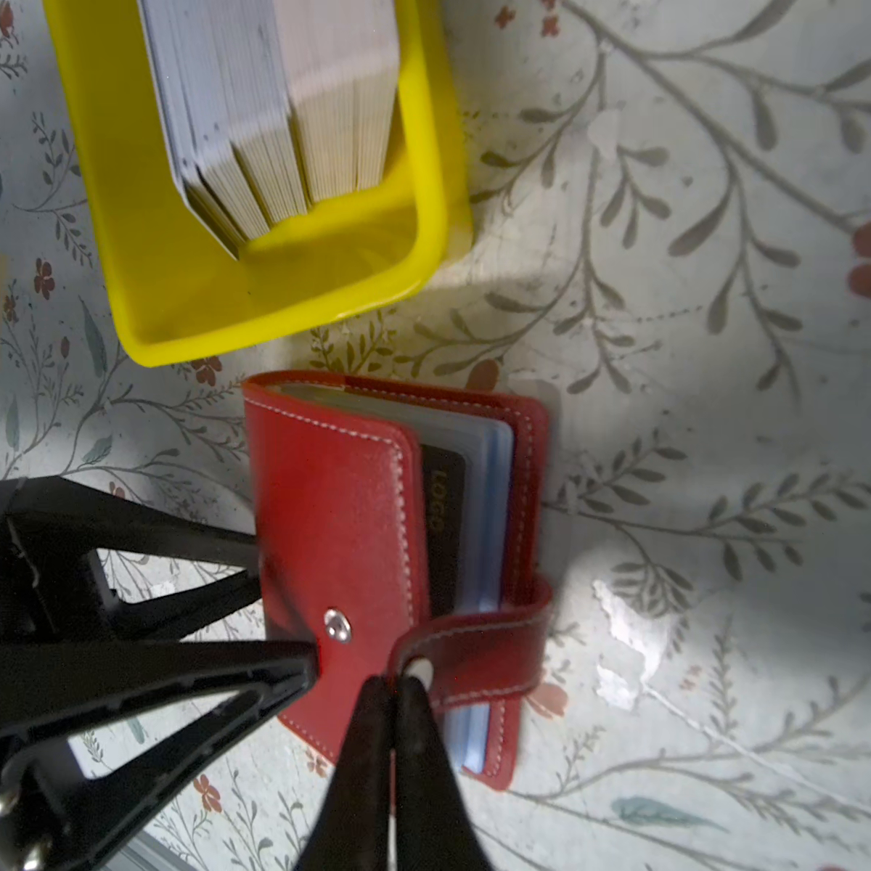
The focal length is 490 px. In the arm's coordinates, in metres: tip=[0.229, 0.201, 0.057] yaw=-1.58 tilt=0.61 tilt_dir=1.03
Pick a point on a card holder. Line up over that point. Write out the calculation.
Card holder: at (334, 512)
Going straight down, the gripper lands at: (479, 593)
Gap right in the image ≈ -0.022 m
Gap up in the image ≈ 0.028 m
Image right, in the arm's axes = (cos(yaw), sin(yaw)) = (cos(-1.58), sin(-1.58)) = (-0.009, -1.000)
Image up, in the arm's axes = (-sin(yaw), cos(yaw)) = (1.000, -0.009)
Move = gap right · image right + gap up · image up = -0.022 · (-0.009, -1.000) + 0.028 · (1.000, -0.009) = (0.028, 0.022) m
Goal = tip + move = (0.229, 0.201) + (0.028, 0.022) = (0.257, 0.223) m
Length of the move = √(0.028² + 0.022²) = 0.036 m
Lined up before the move (within 0.02 m)? 0.036 ≥ 0.02, so no
